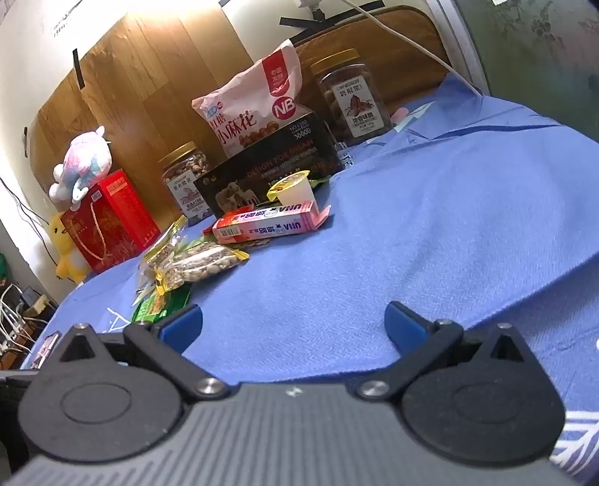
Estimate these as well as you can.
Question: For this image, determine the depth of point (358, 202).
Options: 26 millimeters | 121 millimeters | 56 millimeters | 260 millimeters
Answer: 260 millimeters

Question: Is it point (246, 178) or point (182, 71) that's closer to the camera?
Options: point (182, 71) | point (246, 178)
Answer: point (246, 178)

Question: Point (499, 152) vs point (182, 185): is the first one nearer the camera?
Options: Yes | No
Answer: Yes

